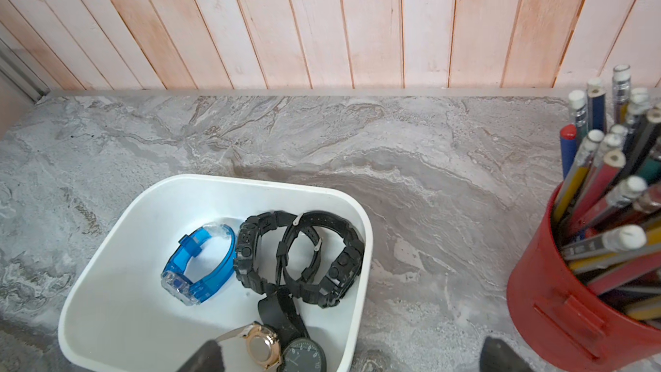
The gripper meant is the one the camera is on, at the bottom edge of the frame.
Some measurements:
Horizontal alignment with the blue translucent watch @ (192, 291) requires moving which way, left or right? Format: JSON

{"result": "left"}

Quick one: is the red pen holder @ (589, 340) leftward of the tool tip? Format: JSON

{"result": false}

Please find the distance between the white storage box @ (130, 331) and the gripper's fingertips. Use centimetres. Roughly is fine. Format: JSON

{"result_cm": 29}

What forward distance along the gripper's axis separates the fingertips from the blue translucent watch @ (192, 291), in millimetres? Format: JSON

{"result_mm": 157}

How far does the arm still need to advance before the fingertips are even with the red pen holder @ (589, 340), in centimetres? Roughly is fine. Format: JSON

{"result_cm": 7}

